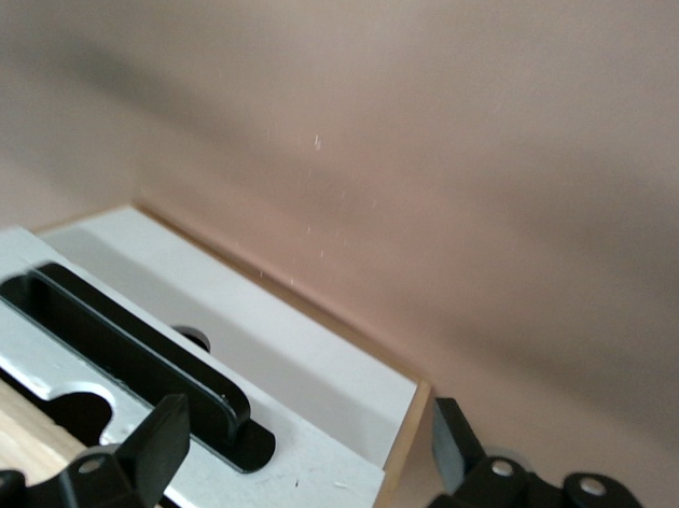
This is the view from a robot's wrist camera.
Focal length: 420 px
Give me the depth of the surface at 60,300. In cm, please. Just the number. 25.5
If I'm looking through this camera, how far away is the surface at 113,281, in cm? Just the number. 31.7
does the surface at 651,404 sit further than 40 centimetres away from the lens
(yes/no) No
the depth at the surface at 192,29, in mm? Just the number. 318
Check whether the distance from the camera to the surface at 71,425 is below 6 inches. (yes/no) No
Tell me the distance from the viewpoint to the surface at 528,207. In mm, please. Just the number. 265
